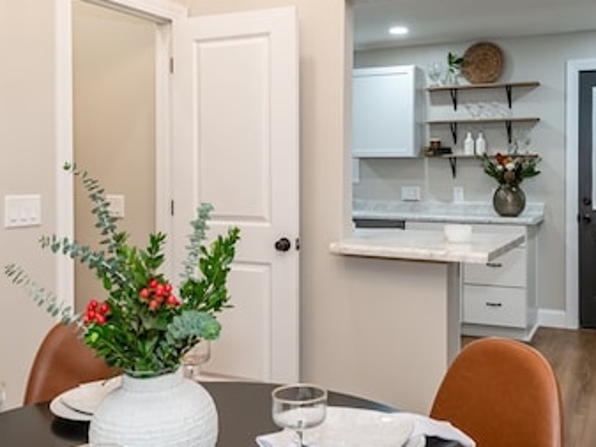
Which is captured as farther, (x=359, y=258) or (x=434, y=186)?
(x=434, y=186)

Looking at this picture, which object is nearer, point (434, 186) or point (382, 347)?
point (382, 347)

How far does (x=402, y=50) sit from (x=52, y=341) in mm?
4808

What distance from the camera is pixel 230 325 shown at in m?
3.18

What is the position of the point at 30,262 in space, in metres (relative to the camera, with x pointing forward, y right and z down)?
(2.57, -1.02, 0.15)

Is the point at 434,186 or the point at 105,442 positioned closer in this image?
the point at 105,442

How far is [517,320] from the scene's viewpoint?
16.4ft

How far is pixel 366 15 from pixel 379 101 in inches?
42.3

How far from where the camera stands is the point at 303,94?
3134 mm

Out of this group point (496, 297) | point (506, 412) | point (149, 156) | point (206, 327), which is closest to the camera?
point (206, 327)

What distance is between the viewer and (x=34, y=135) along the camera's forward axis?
101 inches

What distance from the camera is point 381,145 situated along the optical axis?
574 centimetres

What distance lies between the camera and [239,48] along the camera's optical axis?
305 cm

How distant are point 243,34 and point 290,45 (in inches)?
10.1

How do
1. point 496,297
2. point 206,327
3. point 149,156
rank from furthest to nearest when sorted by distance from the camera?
point 496,297 → point 149,156 → point 206,327

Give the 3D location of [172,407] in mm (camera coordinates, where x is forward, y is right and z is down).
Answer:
(1116, -207, 302)

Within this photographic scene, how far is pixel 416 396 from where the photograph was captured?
295cm

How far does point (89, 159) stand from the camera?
11.7 feet

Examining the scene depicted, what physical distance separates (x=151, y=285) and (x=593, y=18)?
4788 mm

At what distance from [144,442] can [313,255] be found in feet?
6.94

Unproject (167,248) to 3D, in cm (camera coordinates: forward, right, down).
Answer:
(334, -66, 12)

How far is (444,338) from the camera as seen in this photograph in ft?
9.45

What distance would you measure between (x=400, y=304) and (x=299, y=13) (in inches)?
57.4
